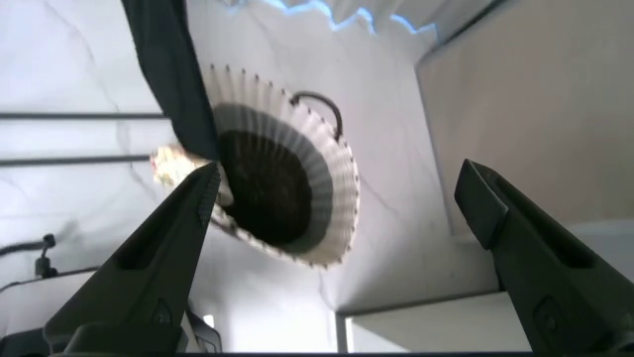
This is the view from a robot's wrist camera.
farther of the spot at (429, 204) and the spot at (225, 303) = The spot at (429, 204).
sensor-to-spot at (226, 90) distance = 0.79 m.
distance from camera to the spot at (307, 86) = 1.28 m.
the spot at (618, 193) z-depth = 0.86 m.
the spot at (481, 115) depth (from camera) = 1.21 m.
distance camera to the spot at (463, 89) = 1.27 m.
point-to-point distance the spot at (481, 115)–the spot at (463, 89) = 0.14 m.
